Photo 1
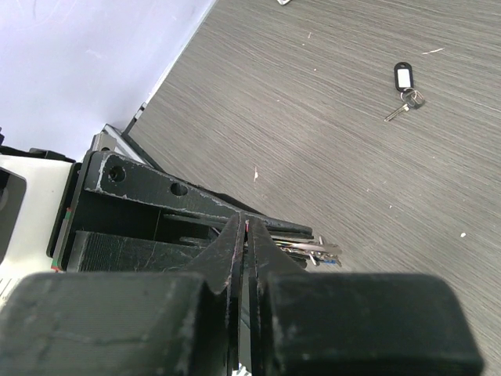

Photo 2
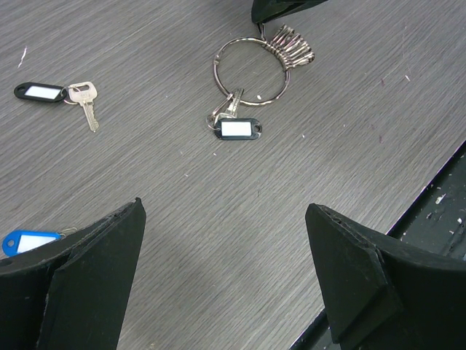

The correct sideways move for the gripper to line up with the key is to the left.
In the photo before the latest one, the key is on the right.
